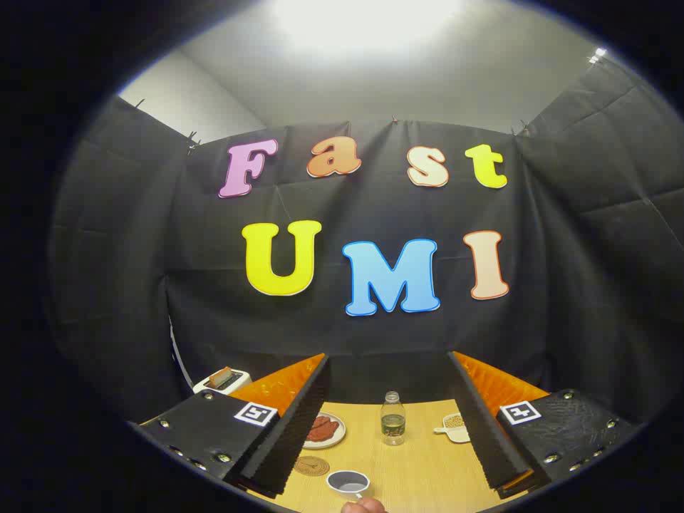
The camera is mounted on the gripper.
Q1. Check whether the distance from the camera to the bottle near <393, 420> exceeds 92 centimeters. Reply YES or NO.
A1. NO.

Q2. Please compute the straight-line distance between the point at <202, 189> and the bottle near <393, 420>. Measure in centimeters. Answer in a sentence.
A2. Taking depth into account, the point at <202, 189> and the bottle near <393, 420> are 123.0 centimeters apart.

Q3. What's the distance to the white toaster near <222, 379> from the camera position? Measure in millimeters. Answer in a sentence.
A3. The estimated depth of the white toaster near <222, 379> from the camera is 554 millimeters.

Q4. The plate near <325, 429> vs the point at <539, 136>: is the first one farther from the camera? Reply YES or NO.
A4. NO.

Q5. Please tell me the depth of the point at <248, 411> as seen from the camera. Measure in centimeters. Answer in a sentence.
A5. From the viewpoint of this photo, the point at <248, 411> is 6.9 centimeters away.

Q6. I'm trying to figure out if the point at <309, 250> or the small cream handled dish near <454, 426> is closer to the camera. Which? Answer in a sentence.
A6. Weighing the point at <309, 250> against the small cream handled dish near <454, 426> for camera distance, the nearer is the small cream handled dish near <454, 426>.

